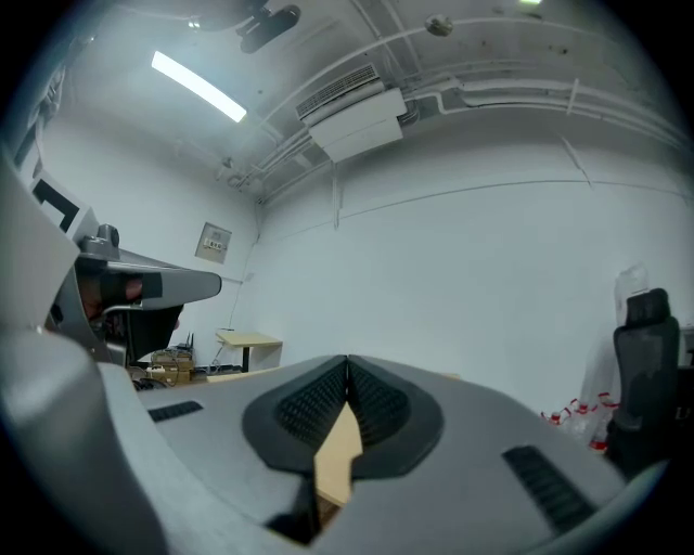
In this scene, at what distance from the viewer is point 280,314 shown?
1.56 m

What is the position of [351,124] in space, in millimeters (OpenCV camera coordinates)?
(24, -1273, 1069)

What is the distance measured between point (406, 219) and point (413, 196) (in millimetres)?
210

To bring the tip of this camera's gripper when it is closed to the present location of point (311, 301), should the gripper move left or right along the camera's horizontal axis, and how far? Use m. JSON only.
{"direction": "left", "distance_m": 0.316}

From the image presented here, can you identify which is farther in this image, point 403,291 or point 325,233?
point 325,233

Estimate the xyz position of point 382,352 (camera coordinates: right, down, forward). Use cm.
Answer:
(21.7, 49.5, 100.6)

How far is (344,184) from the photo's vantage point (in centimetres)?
156.5

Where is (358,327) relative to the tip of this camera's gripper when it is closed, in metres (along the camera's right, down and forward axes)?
(0.074, 0.306, 1.024)

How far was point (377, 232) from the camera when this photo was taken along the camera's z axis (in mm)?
1230

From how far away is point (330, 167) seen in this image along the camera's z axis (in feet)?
5.61

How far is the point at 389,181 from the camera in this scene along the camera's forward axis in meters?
1.29

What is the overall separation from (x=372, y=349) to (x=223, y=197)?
2.54 meters

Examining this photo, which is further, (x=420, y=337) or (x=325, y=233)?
(x=325, y=233)

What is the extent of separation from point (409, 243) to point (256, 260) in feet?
6.33

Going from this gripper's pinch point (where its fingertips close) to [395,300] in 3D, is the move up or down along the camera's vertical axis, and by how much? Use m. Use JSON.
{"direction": "down", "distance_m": 0.101}

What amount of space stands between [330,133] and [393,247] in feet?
3.77

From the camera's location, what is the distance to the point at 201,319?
1.50 meters

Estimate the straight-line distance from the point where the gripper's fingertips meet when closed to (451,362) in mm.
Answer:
1003

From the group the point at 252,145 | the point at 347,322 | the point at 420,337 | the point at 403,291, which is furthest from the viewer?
the point at 252,145

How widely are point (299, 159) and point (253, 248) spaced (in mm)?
1342

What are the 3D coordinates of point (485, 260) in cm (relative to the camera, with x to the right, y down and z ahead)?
(81.1, -9.9, 81.1)

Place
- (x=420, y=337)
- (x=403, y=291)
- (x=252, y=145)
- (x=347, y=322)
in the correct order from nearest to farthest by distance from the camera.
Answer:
(x=420, y=337) < (x=403, y=291) < (x=347, y=322) < (x=252, y=145)

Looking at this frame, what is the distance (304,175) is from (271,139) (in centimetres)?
56.7

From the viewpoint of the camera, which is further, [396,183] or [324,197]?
[324,197]

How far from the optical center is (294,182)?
6.327 feet

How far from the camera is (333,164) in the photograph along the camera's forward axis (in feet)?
5.18

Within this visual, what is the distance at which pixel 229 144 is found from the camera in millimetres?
1330
